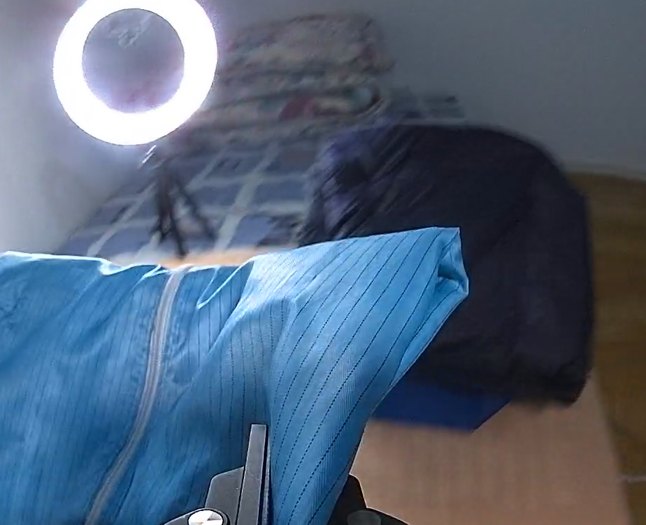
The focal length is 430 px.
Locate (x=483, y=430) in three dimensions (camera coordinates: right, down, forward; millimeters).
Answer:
(182, 179, 428)

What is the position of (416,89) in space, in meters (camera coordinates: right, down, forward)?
(0.392, -0.721, 1.653)

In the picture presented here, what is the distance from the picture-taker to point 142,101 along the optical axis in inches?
28.80

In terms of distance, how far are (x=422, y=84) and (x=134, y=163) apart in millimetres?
1152

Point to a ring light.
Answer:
(135, 62)

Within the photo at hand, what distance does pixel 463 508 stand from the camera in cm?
35.6

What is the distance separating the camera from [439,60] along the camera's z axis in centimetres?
157.6

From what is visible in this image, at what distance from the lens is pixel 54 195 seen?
3.063ft

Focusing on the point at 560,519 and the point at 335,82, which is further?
the point at 335,82

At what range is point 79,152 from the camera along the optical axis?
3.378ft

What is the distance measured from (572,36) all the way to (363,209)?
1.629 meters

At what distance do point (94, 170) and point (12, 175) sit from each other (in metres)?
0.318

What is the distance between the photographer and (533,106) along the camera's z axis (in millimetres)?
1628

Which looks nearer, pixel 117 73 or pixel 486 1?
pixel 117 73

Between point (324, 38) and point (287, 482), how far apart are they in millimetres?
1333

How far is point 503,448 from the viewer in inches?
15.91

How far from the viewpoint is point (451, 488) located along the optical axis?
37.7 centimetres

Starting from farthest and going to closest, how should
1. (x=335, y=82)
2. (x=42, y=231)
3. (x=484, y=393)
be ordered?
1. (x=335, y=82)
2. (x=42, y=231)
3. (x=484, y=393)
